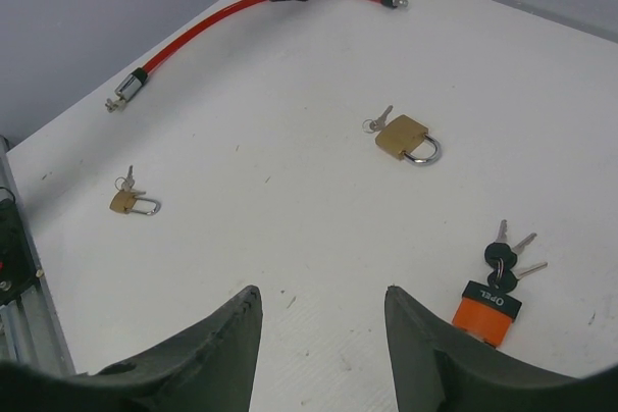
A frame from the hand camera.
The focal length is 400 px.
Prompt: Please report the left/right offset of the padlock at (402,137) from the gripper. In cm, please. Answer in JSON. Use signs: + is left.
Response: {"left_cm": -8.4}

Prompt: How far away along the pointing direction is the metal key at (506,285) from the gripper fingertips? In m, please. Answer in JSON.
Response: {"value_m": 0.113}

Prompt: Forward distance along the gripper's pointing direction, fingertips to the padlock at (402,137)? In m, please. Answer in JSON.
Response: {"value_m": 0.297}

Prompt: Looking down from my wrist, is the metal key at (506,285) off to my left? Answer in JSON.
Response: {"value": false}

